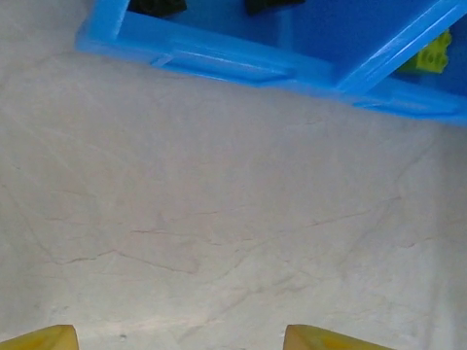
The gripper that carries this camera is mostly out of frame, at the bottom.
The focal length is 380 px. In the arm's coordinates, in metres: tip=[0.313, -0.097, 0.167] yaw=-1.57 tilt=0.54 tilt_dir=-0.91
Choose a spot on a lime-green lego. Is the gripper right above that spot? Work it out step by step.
Lime-green lego: at (430, 59)
Where the gripper would land: (70, 231)
Offset right in the picture: about 0.274 m
Offset up in the picture: about 0.117 m
Picture right, in the arm's axes = (cos(yaw), sin(yaw)) = (cos(-1.57), sin(-1.57)) = (0.001, -1.000)
Picture up, in the arm's axes = (-sin(yaw), cos(yaw)) = (1.000, 0.001)
Move = offset right * picture right + offset up * picture up = 0.274 * (0.001, -1.000) + 0.117 * (1.000, 0.001) = (0.117, -0.274) m
New position = tip + move = (0.313, -0.097) + (0.117, -0.274) = (0.430, -0.371) m
Distance to move = sqrt(0.117^2 + (-0.274)^2) = 0.298 m
Lined up (within 0.02 m)? 0.298 >= 0.02, so no
